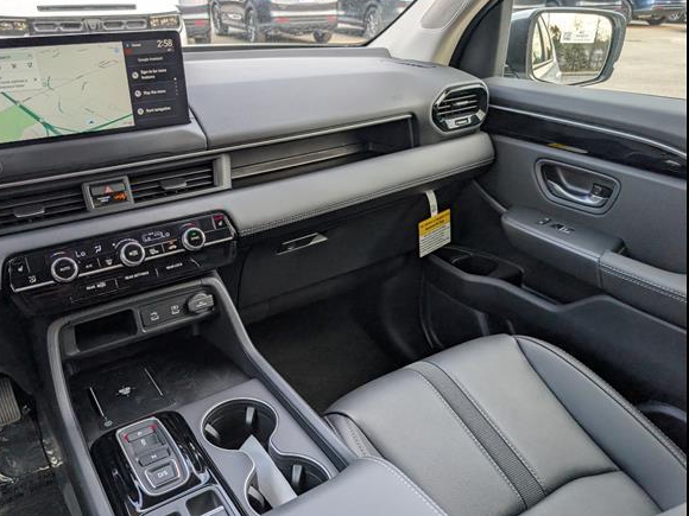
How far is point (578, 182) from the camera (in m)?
0.948
